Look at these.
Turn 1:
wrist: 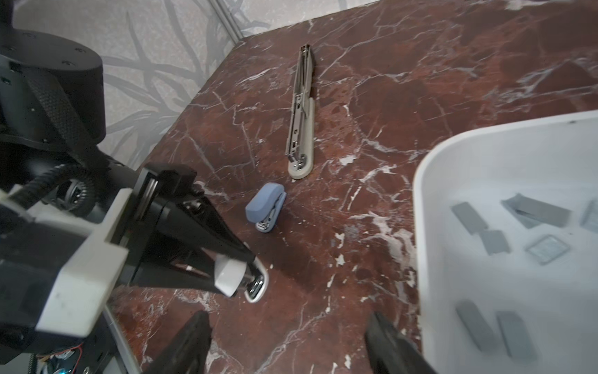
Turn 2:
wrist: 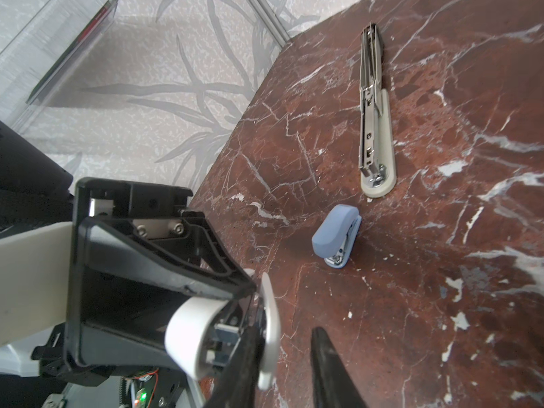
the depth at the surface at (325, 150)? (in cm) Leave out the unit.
34.2

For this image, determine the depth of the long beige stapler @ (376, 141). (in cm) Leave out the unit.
24.9

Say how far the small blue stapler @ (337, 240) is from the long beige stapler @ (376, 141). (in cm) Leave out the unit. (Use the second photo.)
11.4

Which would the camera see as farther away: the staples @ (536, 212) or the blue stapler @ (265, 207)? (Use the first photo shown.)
blue stapler

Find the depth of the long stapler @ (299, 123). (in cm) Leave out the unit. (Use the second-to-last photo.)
34.3

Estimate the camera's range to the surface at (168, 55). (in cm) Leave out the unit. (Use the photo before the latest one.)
65.1

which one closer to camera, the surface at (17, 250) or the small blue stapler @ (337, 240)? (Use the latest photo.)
surface at (17, 250)

